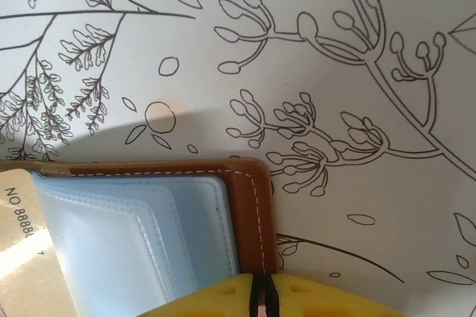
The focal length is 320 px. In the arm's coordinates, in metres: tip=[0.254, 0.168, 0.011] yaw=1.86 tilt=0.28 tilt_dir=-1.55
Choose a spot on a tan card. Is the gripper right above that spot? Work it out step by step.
Tan card: at (15, 231)
Where the gripper would land: (264, 286)
Error right in the image ≈ -0.081 m
Error up in the image ≈ 0.012 m
Image right, in the arm's axes = (cos(yaw), sin(yaw)) = (cos(1.86), sin(1.86)) = (-0.285, 0.958)
Image up, in the arm's axes = (-sin(yaw), cos(yaw)) = (-0.958, -0.285)
Move = error right × image right + error up × image up = -0.081 × (-0.285, 0.958) + 0.012 × (-0.958, -0.285) = (0.012, -0.081) m
Goal = tip + move = (0.254, 0.168) + (0.012, -0.081) = (0.266, 0.087) m
Length of the move = √(0.012² + (-0.081)²) = 0.082 m
Lined up (within 0.02 m)? 0.082 ≥ 0.02, so no
